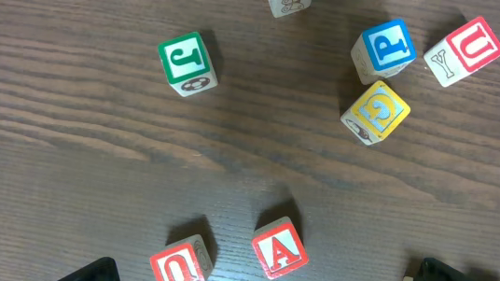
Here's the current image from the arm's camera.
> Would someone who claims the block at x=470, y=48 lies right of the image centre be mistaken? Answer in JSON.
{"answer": "no"}
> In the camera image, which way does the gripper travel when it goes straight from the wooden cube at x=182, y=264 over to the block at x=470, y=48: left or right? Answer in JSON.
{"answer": "right"}
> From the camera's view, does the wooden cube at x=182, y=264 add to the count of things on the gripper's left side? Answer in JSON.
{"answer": "yes"}
